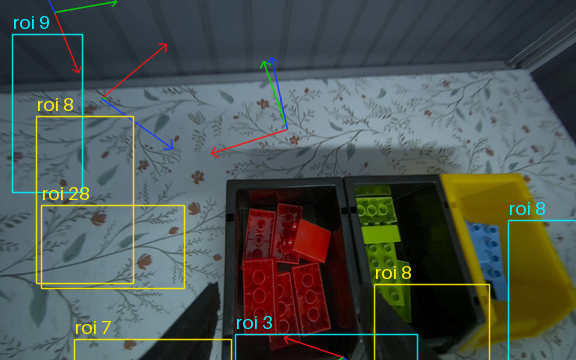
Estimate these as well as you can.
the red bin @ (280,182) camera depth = 20.3 centimeters
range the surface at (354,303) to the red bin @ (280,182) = 12.2 centimeters
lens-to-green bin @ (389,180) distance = 22.2 centimeters
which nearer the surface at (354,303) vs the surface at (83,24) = the surface at (354,303)
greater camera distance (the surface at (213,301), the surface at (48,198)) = the surface at (48,198)
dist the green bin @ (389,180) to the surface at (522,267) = 19.5 centimeters
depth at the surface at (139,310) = 21.6 centimeters
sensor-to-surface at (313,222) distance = 27.0 centimeters
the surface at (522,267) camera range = 24.0 centimeters
